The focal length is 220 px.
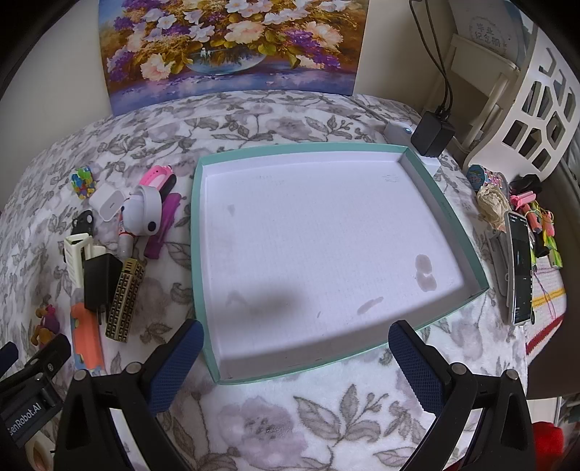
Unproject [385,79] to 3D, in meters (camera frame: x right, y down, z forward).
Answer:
(0.236, -0.452, 0.403)

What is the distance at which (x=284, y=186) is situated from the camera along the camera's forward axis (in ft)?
0.81

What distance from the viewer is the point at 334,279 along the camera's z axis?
20.2 centimetres

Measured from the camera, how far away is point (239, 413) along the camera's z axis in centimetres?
14.3

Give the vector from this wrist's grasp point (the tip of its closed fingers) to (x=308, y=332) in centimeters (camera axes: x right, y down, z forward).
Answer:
(1.1, 2.8, 5.0)

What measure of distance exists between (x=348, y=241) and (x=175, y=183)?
22.0 centimetres

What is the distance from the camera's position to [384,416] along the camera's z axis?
14.7cm

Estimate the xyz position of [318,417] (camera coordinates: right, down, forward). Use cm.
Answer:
(2.0, 13.2, 14.7)

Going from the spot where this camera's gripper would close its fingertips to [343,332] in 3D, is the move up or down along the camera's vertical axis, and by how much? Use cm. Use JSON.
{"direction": "down", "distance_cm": 3.0}

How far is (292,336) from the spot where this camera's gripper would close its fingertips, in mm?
56

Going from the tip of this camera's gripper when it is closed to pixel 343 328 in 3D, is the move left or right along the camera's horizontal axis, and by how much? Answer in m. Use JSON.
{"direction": "right", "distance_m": 0.042}

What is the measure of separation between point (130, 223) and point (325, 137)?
28.9cm

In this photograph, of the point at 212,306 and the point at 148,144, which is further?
the point at 148,144

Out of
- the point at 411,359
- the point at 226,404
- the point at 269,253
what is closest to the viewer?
the point at 411,359

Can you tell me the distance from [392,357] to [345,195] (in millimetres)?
183

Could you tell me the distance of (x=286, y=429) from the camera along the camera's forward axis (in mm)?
140

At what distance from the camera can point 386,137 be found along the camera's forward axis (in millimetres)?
330

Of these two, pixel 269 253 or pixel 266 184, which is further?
pixel 266 184

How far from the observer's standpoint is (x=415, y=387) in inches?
2.79

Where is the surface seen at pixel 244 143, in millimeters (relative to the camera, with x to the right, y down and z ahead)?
(-69, -157, 279)

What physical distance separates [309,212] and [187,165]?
17.9cm

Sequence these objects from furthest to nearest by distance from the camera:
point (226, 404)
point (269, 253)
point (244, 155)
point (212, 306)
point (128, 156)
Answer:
point (128, 156)
point (244, 155)
point (269, 253)
point (212, 306)
point (226, 404)

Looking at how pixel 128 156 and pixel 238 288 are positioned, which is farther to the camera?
pixel 128 156

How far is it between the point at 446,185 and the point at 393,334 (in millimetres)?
328

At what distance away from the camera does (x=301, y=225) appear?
0.23m

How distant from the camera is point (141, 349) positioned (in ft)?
0.51

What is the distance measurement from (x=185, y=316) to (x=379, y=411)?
0.630 feet
